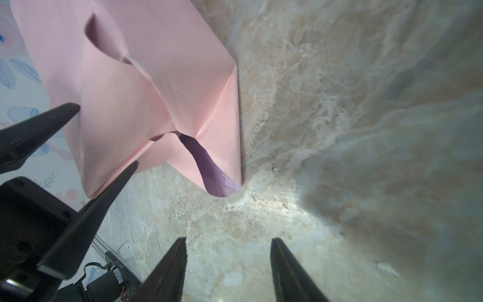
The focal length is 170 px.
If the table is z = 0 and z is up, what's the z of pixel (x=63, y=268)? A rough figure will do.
10 centimeters
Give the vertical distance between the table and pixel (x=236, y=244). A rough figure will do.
0 centimeters
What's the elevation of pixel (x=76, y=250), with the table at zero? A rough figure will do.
10 centimeters
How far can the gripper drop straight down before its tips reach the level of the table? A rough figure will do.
5 centimeters
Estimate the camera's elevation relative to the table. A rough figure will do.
11 centimeters
